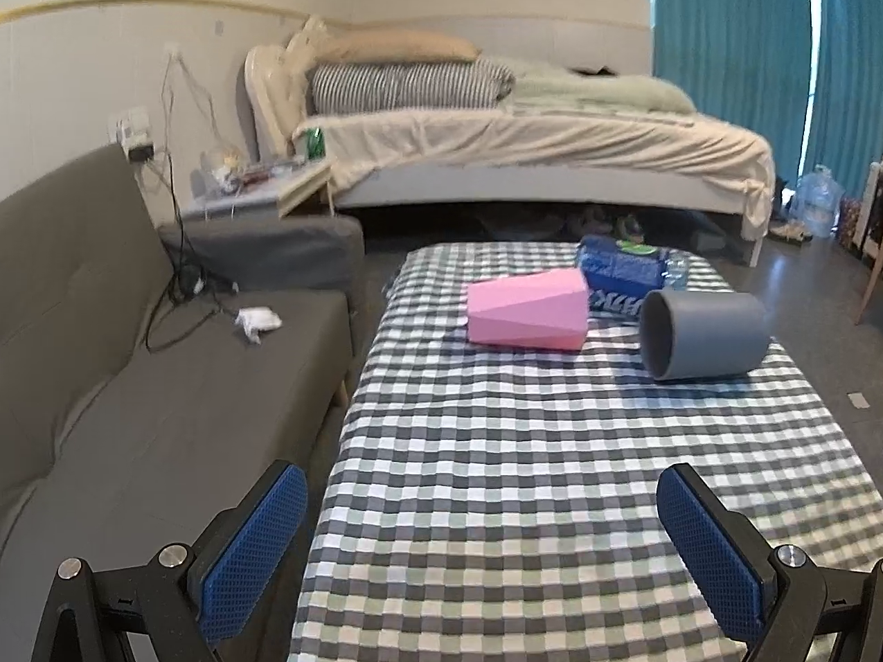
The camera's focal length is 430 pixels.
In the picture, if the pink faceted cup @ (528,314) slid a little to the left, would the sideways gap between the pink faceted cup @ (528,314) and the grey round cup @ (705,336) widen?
yes
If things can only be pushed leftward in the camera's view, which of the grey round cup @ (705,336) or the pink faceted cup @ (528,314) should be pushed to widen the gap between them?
the pink faceted cup
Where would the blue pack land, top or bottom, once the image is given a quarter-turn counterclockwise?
top
